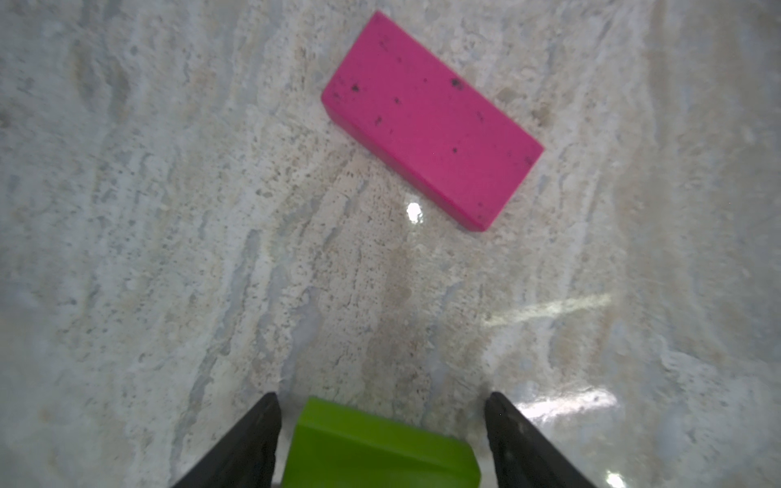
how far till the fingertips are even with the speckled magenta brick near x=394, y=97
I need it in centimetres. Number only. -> 2.6
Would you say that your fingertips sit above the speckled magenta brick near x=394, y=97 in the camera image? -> No.
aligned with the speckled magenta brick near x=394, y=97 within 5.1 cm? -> No.
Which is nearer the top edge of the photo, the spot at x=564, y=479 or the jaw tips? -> The jaw tips.
